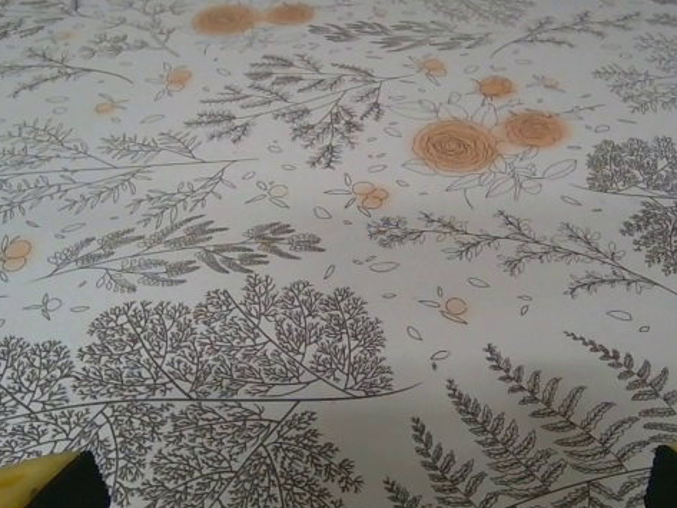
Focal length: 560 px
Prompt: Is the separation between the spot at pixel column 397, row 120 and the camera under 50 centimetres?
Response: Yep.

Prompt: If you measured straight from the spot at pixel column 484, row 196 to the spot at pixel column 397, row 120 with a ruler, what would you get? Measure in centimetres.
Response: 6.5 centimetres.

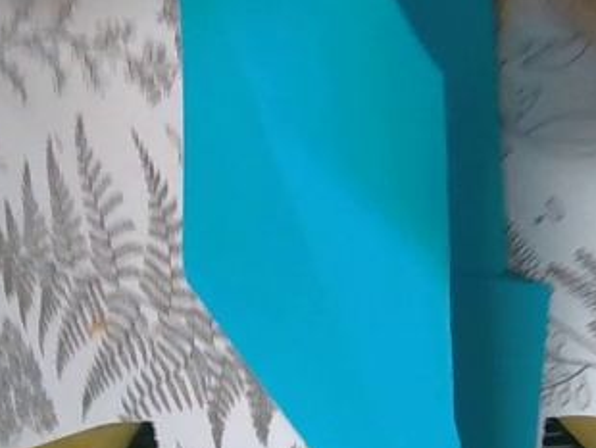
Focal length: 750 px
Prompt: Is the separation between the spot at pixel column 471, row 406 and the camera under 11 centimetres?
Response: Nope.

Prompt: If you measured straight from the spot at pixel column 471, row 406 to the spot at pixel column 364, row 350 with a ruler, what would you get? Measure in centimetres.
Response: 2.6 centimetres.

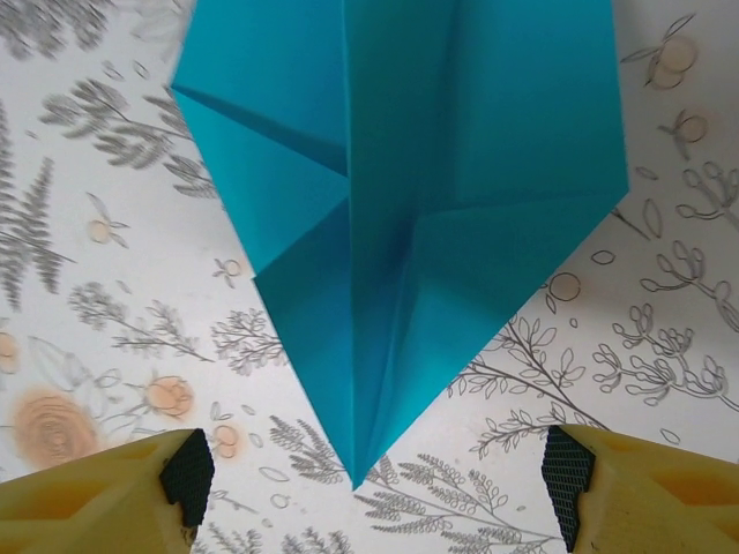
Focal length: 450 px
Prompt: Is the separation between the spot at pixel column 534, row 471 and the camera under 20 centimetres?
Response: Yep.

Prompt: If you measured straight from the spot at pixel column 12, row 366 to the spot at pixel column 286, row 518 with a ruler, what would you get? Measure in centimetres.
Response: 12.6 centimetres.

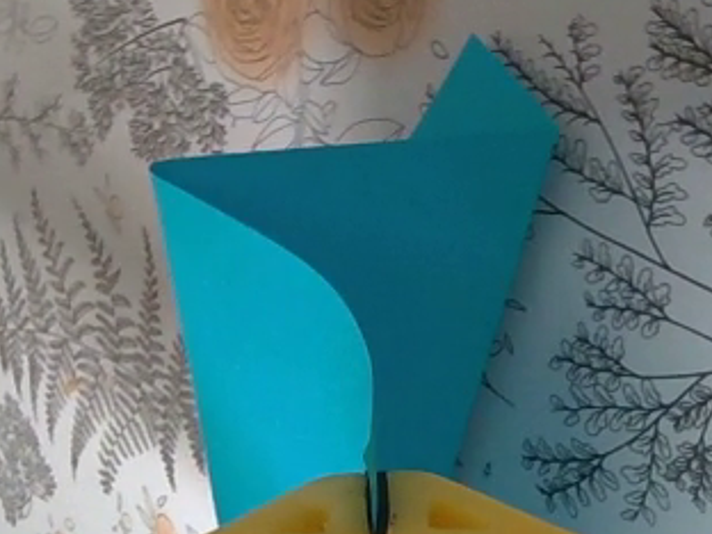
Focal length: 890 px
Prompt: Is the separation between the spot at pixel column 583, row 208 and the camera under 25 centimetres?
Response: Yep.

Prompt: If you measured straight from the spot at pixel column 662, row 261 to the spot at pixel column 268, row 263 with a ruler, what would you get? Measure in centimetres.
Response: 6.6 centimetres.

